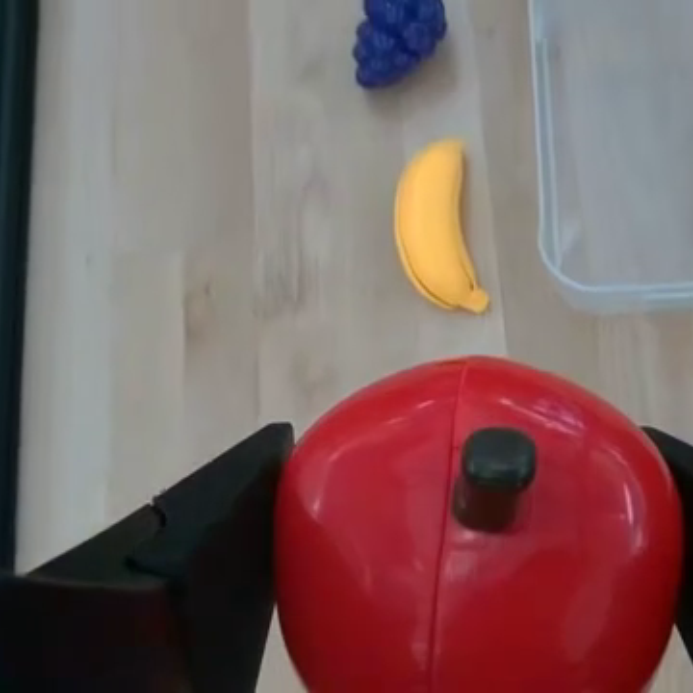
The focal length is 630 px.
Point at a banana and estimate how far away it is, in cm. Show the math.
Position in the image: (436, 258)
Endpoints: (422, 150), (448, 309)
Span in pixels = sqrt((448 - 422)**2 + (309 - 150)**2) = 161 px
Physical span ~ 8.5 cm
Depth = focal length * physical span / span in pixels = 630 * 8.5 / 161 = 33.3 cm
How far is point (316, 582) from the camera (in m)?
0.074
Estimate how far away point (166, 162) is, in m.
0.389
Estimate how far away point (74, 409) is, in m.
0.370
